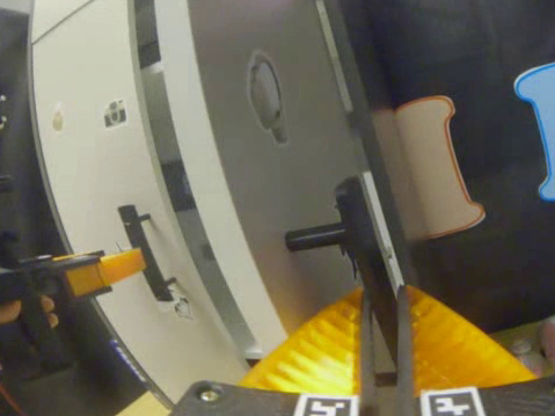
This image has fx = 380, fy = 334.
does the spot at pixel (307,355) exceed 0.05 m in distance from the camera
Return a boolean. Answer: True
What's the distance to the spot at pixel (512,72) from the camera position in meters? Tell me briefly. Answer: 0.562 m, roughly.
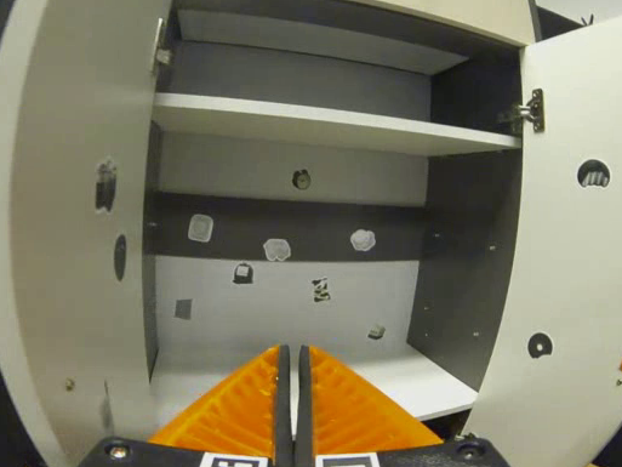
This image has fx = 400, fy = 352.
does the spot at pixel (67,323) exceed 0.11 m in distance from the camera
Return a boolean. Answer: True
What's the distance to the spot at pixel (66,433) from the camera position in meters? Tell me briefly. Answer: 0.130 m, roughly.
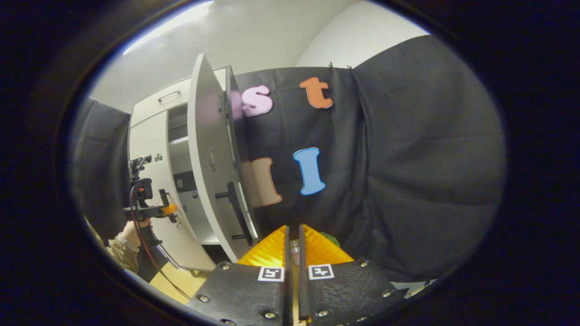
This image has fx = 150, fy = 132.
does the spot at pixel (357,212) exceed 0.37 m in distance from the camera
Return a boolean. Answer: True
What's the distance to the spot at pixel (400,215) from the camera position in meters? Tell me briefly. Answer: 0.584 m, roughly.
